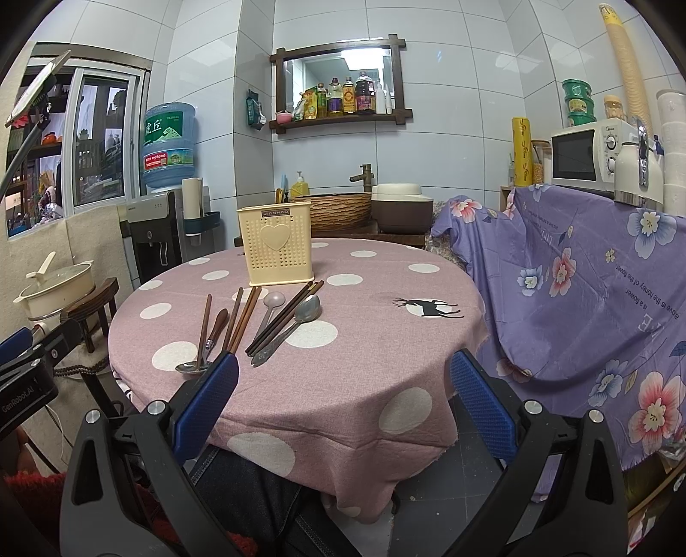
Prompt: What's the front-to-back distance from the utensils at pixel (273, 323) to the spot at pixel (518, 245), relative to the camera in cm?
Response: approx. 50.0 centimetres

